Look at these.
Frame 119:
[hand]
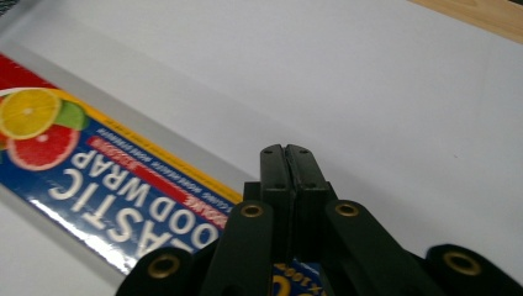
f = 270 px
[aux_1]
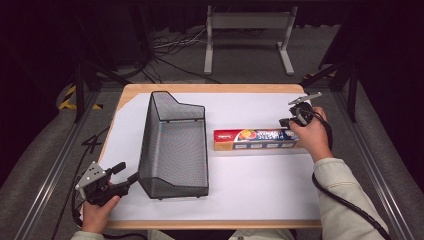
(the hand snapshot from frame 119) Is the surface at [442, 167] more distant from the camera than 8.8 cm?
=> yes
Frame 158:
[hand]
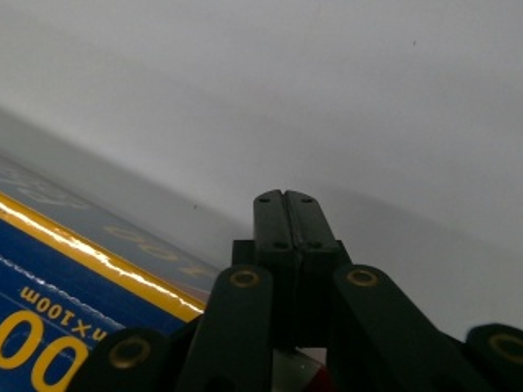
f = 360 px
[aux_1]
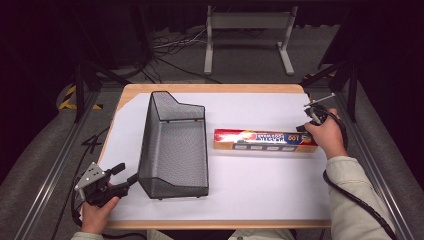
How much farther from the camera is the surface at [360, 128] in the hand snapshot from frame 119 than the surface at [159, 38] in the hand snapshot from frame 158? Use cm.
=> 3.1 cm
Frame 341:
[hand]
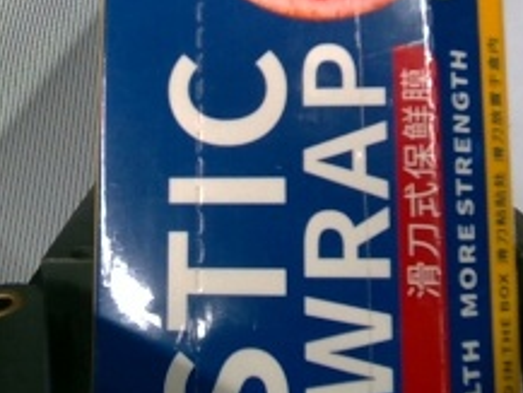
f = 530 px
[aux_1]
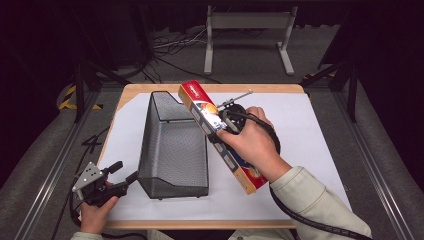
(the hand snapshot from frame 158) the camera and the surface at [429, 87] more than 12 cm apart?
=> yes
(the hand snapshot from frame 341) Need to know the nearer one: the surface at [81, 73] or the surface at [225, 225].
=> the surface at [225, 225]
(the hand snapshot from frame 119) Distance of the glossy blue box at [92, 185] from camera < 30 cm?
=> yes
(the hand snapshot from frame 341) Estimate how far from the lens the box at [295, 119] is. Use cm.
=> 6.3 cm
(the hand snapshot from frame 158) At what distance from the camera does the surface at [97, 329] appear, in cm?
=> 9.1 cm
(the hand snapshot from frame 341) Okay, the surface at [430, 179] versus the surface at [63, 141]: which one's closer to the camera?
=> the surface at [430, 179]
